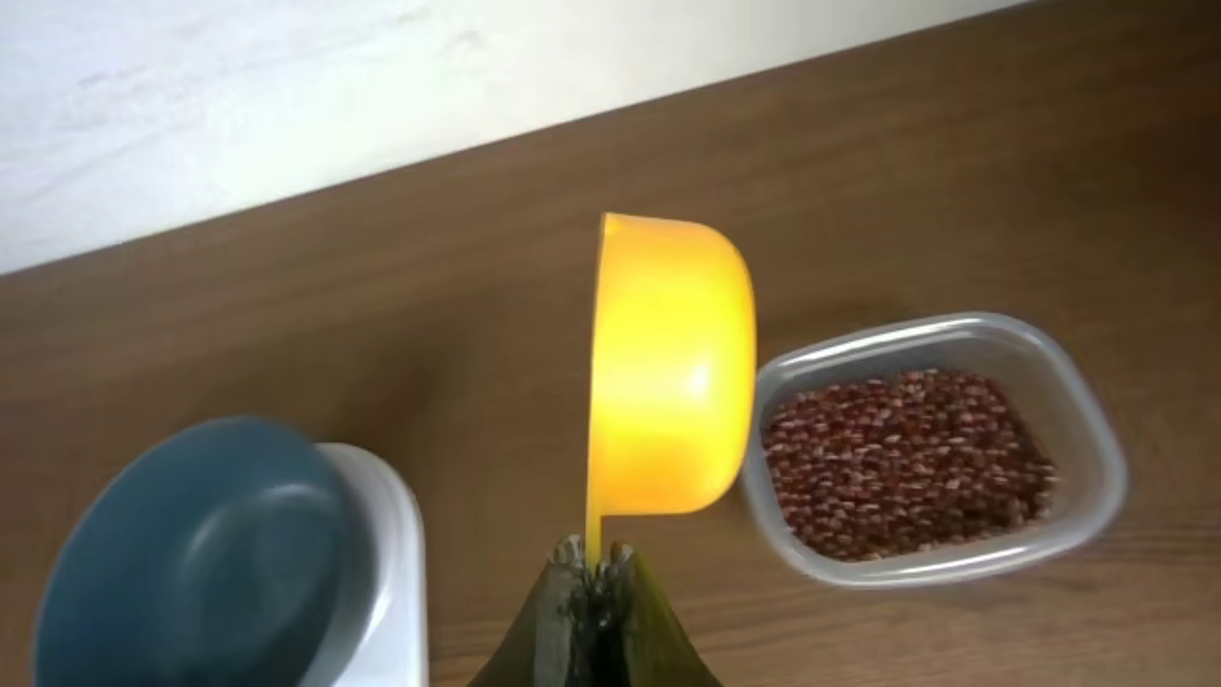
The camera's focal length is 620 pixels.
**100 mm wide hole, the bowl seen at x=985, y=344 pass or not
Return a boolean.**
False

